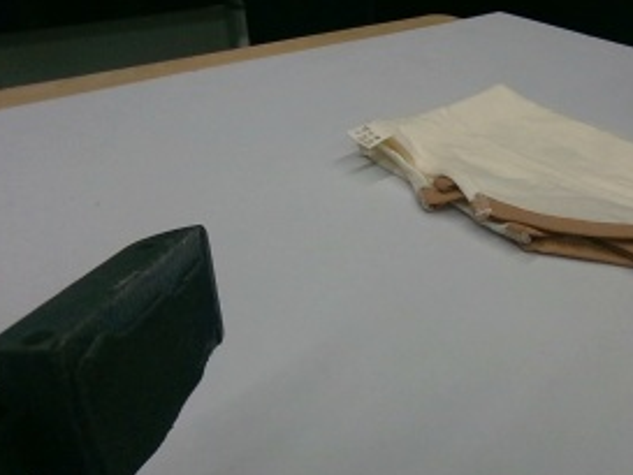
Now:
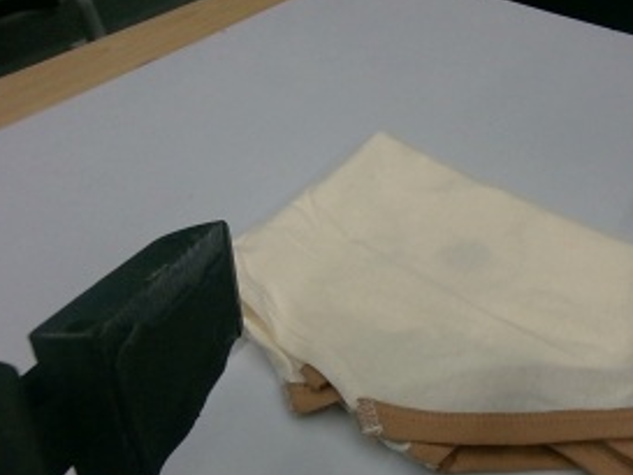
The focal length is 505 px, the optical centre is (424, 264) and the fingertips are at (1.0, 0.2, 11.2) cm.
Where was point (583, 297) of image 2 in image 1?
out of view
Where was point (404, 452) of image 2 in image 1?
[504, 230]
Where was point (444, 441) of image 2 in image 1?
[536, 225]
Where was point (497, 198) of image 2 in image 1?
[588, 129]
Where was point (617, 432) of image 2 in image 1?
out of view
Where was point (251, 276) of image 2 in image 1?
[402, 133]
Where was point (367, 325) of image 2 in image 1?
[484, 170]
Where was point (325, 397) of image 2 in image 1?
[450, 196]
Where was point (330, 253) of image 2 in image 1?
[458, 135]
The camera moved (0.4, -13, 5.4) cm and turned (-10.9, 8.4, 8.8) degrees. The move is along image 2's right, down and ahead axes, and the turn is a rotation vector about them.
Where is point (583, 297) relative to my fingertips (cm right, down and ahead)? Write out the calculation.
In image 1: out of view, so can't triangulate
Depth by eye ≈ 22.8 cm
Right of the camera = (x − centre x) × depth / focal length = (583 − 424) × 22.8 / 505 = 7.2 cm
Down from the camera = (y − centre y) × depth / focal length = (297 − 264) × 22.8 / 505 = 1.5 cm
From the fingertips = (right, down, depth) − fingertips = (7.2, 1.5, 22.8) − (1.0, 0.2, 11.2) = (6.2, 1.3, 11.6) cm
Between the fingers? no
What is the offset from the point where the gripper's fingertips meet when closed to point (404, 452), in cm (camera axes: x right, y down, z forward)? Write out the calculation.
In image 1: (504, 230)
Lens distortion: small
Without the rotation = (504, 230) rotated by (10.9, -8.4, -8.8) degrees = (417, 126)
Disparity in y = 126 − 452 = -326 px
Pixels from centre = 126 − 264 = -138 px
Depth = (focal length × move down − pixels from centre × move ahead) / disparity = (505 × (-13) − (-138) × 5.4) / (-326) = (-6565 − (-745.2)) / (-326) = -5819.8 / (-326) = 17.9 cm
Right of the camera = (x − centre x) × depth / focal length = (404 − 424) × 17.9 / 505 = -0.7 cm
Down from the camera = (y − centre y) × depth / focal length = (452 − 264) × 17.9 / 505 = 6.7 cm
From the fingertips = (right, down, depth) − fingertips = (-0.7, 6.7, 17.9) − (1.0, 0.2, 11.2) = (-1.7, 6.5, 6.7) cm
Between the fingers? no
